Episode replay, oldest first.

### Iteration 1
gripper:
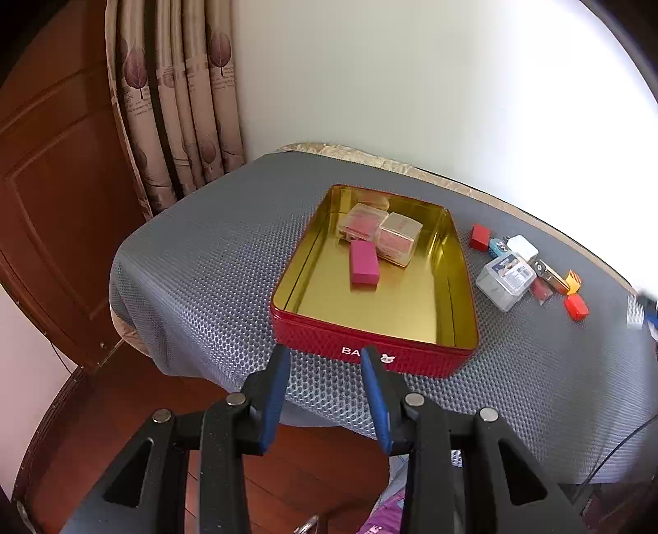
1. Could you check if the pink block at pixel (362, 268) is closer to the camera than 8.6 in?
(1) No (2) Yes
(1)
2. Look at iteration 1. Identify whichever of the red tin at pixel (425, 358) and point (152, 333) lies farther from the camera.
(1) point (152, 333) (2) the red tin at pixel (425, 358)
(1)
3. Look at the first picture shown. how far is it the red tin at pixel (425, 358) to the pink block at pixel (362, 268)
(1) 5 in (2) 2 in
(1)

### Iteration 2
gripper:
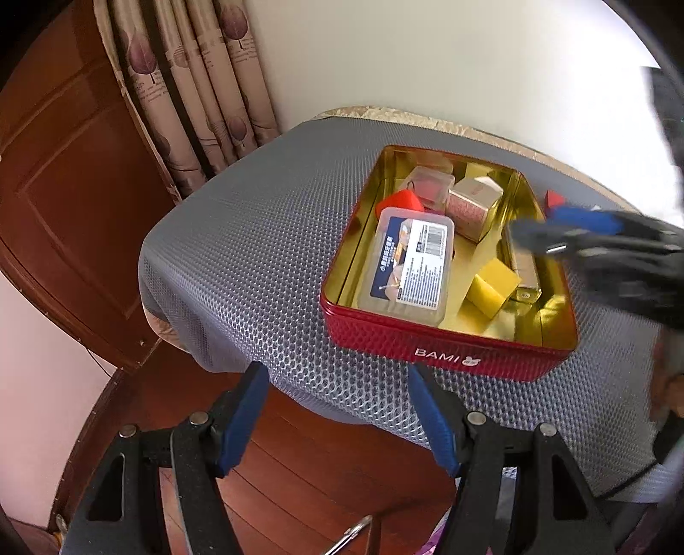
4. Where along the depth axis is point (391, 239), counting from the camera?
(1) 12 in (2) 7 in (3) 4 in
(2)
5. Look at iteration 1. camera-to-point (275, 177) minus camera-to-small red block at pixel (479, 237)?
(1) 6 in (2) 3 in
(1)
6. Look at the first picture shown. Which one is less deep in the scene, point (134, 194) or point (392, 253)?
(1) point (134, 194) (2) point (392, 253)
(2)
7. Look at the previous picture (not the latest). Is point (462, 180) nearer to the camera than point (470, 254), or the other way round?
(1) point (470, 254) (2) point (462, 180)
(1)
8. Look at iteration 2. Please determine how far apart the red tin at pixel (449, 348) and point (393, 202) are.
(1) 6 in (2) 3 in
(1)
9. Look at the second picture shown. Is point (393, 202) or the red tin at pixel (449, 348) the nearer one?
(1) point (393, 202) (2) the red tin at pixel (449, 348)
(2)
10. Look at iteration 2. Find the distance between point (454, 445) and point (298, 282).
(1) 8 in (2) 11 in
(1)
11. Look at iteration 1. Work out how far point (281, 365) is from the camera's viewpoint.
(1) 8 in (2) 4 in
(2)
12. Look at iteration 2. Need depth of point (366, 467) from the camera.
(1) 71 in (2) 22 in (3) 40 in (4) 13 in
(2)
